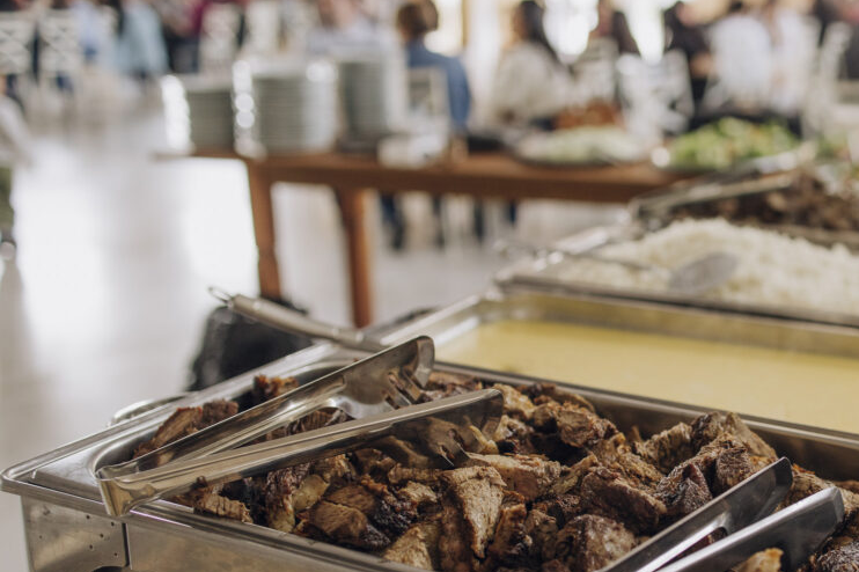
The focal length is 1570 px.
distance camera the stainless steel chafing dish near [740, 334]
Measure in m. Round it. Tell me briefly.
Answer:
From the lens, the stainless steel chafing dish near [740, 334] is about 1.49 m away.
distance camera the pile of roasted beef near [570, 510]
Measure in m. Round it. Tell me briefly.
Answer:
From the lens, the pile of roasted beef near [570, 510] is about 0.92 m away.
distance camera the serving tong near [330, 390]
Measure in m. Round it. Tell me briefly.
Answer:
From the lens, the serving tong near [330, 390] is about 1.01 m away.
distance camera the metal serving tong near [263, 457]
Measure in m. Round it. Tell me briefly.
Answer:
From the lens, the metal serving tong near [263, 457] is about 0.89 m away.
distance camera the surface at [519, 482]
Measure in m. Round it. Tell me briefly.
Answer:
From the lens, the surface at [519, 482] is about 0.95 m away.
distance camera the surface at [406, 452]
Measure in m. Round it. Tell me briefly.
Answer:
From the lens, the surface at [406, 452] is about 0.97 m away.
